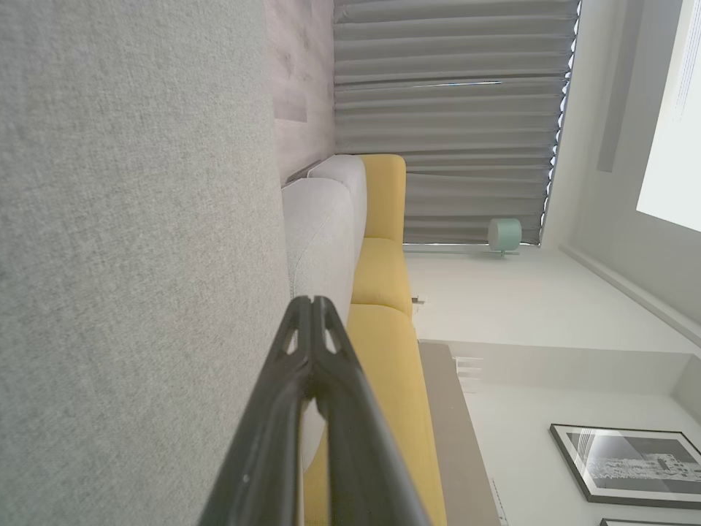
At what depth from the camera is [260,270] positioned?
0.968 feet

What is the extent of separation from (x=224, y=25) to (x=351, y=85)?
351.9 cm

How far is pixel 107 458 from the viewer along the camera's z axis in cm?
13.0

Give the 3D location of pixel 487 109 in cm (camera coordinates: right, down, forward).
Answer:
(122.8, -138.4, 343.4)

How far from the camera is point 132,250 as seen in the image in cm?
14.3

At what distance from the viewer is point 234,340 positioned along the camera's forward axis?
241mm

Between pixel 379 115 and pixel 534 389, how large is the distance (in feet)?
8.681

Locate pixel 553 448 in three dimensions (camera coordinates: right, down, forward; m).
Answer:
(0.942, 0.866, 1.707)

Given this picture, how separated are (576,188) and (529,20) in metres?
1.527

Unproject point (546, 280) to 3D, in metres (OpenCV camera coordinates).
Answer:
(1.531, 0.140, 2.979)

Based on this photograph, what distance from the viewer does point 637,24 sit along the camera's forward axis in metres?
2.891

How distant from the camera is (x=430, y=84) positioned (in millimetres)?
3390

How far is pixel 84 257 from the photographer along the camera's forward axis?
0.119 meters

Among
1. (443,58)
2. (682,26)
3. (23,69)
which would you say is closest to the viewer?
(23,69)

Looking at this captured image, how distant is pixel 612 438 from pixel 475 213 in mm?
2417

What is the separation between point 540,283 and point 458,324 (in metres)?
1.050

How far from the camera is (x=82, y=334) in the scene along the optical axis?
0.119 meters

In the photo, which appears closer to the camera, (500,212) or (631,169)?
(631,169)

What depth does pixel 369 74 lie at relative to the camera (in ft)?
11.102

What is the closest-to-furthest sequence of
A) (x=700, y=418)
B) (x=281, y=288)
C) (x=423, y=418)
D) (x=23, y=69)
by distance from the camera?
(x=23, y=69)
(x=281, y=288)
(x=423, y=418)
(x=700, y=418)

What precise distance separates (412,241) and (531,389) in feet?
6.781

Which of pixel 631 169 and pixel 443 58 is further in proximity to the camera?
pixel 443 58

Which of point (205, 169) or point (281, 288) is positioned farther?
point (281, 288)
